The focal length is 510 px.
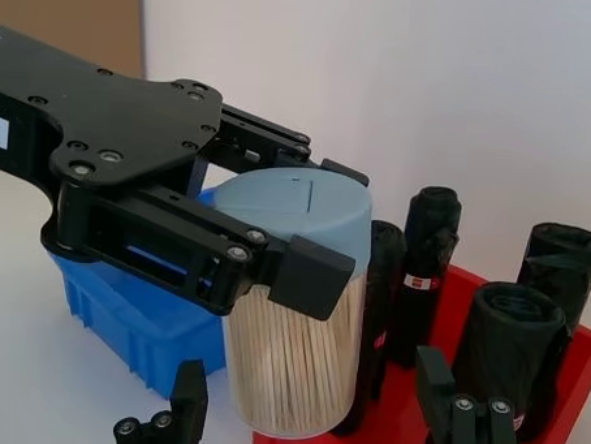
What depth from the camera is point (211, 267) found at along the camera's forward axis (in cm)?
12.5

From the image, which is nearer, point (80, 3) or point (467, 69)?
point (467, 69)

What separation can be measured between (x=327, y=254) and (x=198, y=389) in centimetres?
6.3

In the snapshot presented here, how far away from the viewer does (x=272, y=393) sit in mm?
163

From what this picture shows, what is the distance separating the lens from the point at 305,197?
0.152m

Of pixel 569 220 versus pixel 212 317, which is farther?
pixel 569 220

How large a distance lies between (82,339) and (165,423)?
0.345m

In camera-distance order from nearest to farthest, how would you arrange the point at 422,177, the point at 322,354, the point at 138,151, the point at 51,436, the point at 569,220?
1. the point at 138,151
2. the point at 322,354
3. the point at 51,436
4. the point at 569,220
5. the point at 422,177

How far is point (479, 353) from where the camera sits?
0.271 meters

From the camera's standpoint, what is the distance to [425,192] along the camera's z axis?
0.392 metres

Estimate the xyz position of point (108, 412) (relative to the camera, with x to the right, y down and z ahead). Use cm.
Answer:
(-13.9, 14.2, 38.5)

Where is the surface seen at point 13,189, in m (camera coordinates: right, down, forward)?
(-0.367, -0.043, 0.665)

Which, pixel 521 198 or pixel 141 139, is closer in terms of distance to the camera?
pixel 141 139

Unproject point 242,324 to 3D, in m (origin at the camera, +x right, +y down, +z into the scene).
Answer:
(-0.016, 0.031, 0.156)

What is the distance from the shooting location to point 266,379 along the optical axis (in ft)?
0.529

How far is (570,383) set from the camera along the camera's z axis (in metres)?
0.382

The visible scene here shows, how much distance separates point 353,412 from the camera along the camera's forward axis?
0.373m

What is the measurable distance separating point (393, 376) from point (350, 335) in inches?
11.71

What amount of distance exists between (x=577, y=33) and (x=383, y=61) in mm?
199

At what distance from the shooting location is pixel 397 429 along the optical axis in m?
0.395

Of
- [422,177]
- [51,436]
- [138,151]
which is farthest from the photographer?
[422,177]

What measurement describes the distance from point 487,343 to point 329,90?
1.408 feet

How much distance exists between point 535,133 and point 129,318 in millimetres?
393
